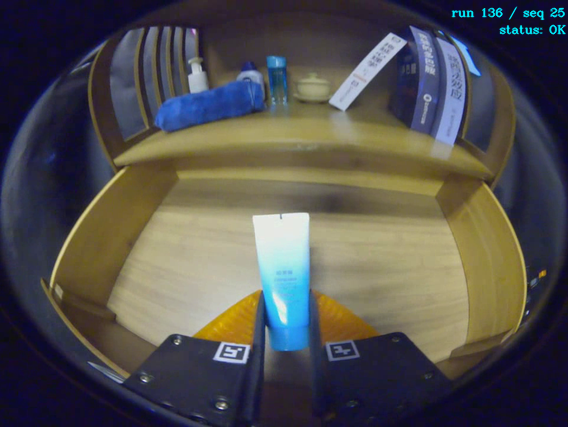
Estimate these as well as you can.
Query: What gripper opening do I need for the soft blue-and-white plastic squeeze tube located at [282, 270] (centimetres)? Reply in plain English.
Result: Something like 3.2 cm.
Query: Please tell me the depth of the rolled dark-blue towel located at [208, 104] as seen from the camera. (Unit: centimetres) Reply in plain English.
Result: Approximately 21.2 cm.
